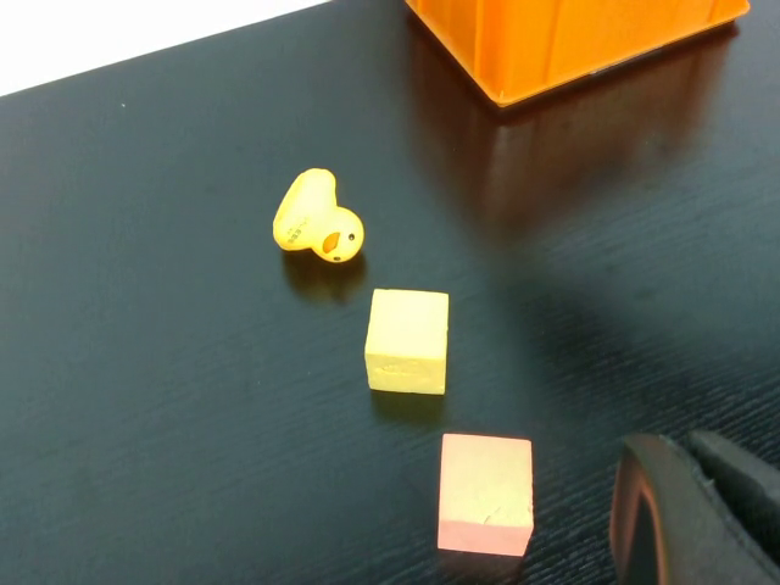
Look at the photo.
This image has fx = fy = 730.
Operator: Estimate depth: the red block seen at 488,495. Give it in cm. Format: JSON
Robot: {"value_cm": 29.9}
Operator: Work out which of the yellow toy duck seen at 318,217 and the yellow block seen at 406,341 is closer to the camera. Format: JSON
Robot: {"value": "yellow block"}
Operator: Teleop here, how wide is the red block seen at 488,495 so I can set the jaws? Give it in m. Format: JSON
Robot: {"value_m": 0.037}
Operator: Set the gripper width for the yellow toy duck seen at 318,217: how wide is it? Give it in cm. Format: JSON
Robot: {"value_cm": 4.7}
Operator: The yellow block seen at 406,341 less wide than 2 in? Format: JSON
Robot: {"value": true}
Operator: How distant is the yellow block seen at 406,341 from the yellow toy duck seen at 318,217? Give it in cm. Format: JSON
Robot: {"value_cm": 9.5}
